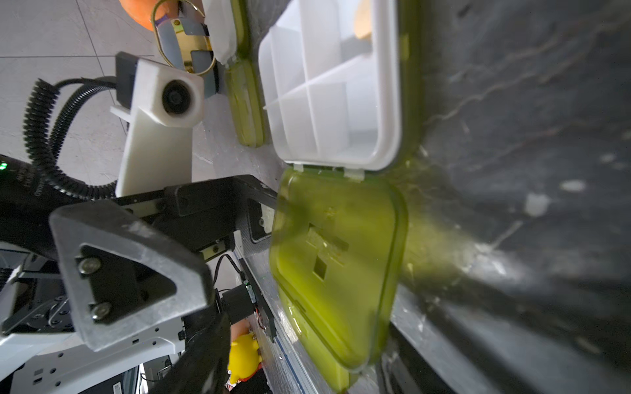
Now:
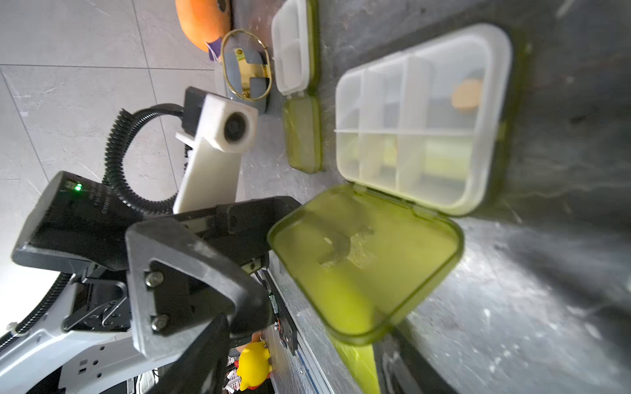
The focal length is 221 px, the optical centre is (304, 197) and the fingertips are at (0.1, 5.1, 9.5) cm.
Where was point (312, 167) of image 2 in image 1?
[255, 140]
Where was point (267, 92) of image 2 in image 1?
[212, 66]
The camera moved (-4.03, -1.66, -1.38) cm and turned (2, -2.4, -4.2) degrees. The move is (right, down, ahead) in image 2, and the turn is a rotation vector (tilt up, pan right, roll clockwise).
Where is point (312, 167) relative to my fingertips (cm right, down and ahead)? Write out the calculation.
Same point in image 1: (255, 140)
Lens distortion: small
Without the rotation = (255, 140) rotated by (-2, 2.4, 4.2) degrees = (269, 146)
Disparity in x = 269 − 312 = -43 px
Pixels from centre = 269 − 304 = -35 px
Depth = (focal length × move right − pixels from centre × move ahead) / disparity = (221 × (-4.03) − (-35) × (-1.38)) / (-43) = (-890.63 − 48.3) / (-43) = -938.93 / (-43) = 21.8 cm
Right of the camera ≈ 0.8 cm
Down from the camera ≈ -2.7 cm
From the fingertips = (right, down, depth) − fingertips = (0.8, -2.7, 21.8) − (0.1, 5.1, 9.5) = (0.7, -7.8, 12.3) cm
Is that point where the fingertips would close? no
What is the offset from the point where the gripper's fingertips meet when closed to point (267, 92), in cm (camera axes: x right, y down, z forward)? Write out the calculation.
Same point in image 1: (212, 66)
Lens distortion: small
Without the rotation = (212, 66) rotated by (-2, 2.4, 4.2) degrees = (234, 72)
Disparity in x = 234 − 267 = -33 px
Pixels from centre = 234 − 304 = -70 px
Depth = (focal length × move right − pixels from centre × move ahead) / disparity = (221 × (-4.03) − (-70) × (-1.38)) / (-33) = (-890.63 − 96.6) / (-33) = -987.23 / (-33) = 29.9 cm
Right of the camera ≈ -4.9 cm
Down from the camera ≈ -13.3 cm
From the fingertips = (right, down, depth) − fingertips = (-4.9, -13.3, 29.9) − (0.1, 5.1, 9.5) = (-5.0, -18.4, 20.4) cm
Is that point where the fingertips would close? no
